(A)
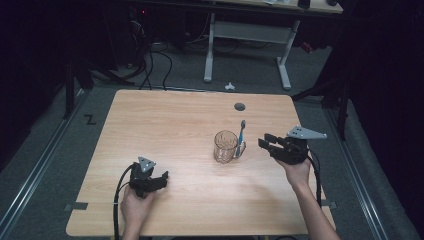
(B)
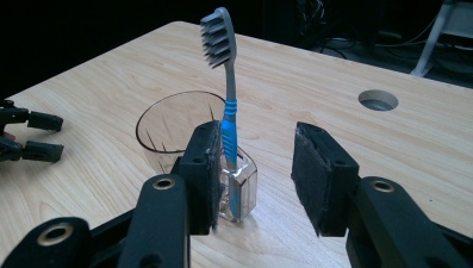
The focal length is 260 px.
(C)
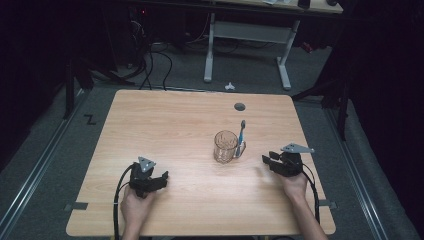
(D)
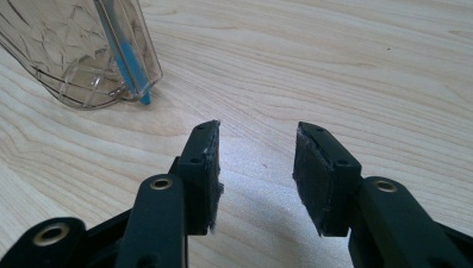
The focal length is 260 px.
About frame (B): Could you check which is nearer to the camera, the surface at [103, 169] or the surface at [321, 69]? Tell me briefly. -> That's the surface at [103, 169].
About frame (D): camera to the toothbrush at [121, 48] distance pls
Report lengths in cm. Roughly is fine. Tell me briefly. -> 13 cm.
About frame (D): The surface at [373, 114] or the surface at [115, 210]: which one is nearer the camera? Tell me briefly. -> The closer one is the surface at [115, 210].
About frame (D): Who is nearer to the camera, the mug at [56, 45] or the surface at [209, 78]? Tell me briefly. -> Pretty sure it's the mug at [56, 45].
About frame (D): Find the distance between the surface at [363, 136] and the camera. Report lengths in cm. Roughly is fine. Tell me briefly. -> It's about 15 cm away.
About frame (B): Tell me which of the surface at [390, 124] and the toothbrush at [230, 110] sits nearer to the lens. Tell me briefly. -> The toothbrush at [230, 110] sits closer.
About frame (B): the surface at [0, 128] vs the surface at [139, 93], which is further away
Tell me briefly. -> The surface at [139, 93] is farther.
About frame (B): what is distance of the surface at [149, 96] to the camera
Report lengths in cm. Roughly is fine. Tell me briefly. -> Approximately 43 cm.
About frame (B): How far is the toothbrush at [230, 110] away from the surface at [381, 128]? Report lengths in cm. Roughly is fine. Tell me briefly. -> Looks like 23 cm.
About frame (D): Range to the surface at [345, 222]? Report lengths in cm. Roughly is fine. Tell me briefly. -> 8 cm or so.
